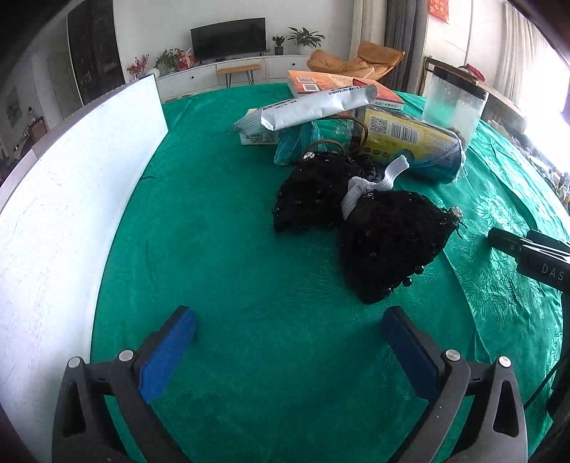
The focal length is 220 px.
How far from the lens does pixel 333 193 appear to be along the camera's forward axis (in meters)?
0.130

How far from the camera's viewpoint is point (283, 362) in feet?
0.318

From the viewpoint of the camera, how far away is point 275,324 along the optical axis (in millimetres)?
109

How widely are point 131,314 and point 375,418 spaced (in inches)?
5.90

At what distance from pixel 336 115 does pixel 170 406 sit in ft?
0.744

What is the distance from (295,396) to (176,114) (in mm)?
424

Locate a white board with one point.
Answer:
(71, 199)

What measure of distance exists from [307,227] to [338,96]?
0.358 feet

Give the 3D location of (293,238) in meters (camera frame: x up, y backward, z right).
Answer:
(0.004, -0.142, 0.003)

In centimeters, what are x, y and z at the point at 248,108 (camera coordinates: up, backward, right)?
(21.2, -29.1, -6.2)

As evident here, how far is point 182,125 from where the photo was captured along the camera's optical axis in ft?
0.875

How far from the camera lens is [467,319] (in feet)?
0.337

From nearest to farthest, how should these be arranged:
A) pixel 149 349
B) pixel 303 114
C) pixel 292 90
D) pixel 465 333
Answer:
pixel 149 349
pixel 465 333
pixel 303 114
pixel 292 90

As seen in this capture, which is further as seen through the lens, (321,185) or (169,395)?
(321,185)

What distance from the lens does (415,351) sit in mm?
70

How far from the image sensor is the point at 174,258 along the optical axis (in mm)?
132

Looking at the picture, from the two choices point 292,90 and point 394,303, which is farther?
point 292,90

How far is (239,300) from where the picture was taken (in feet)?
0.382
